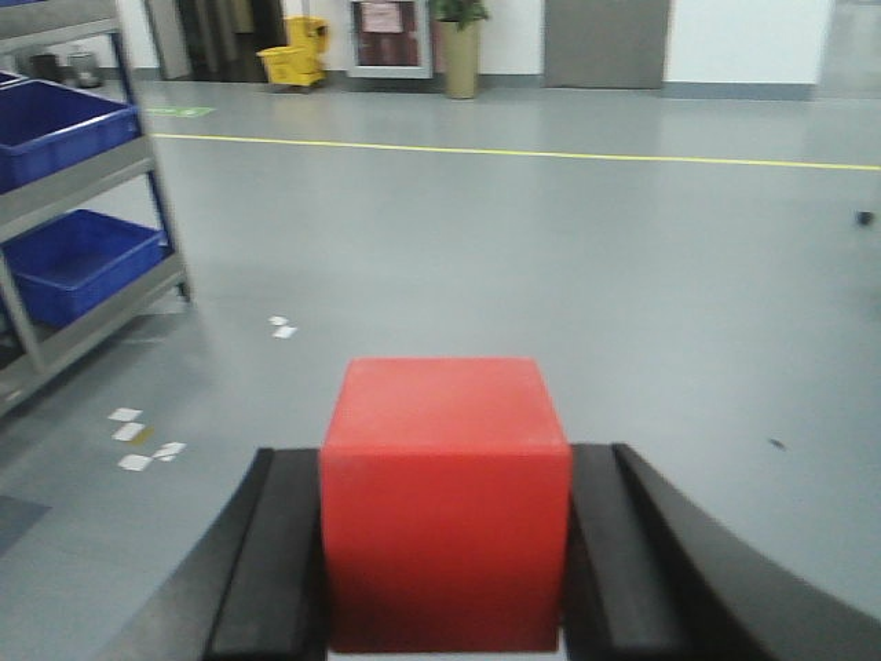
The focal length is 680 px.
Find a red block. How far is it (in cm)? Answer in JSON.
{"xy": [448, 455], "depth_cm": 9.0}
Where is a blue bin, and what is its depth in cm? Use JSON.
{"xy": [69, 265], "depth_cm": 206.8}
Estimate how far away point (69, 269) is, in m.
2.039
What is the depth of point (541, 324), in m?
2.048
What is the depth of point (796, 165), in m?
3.146
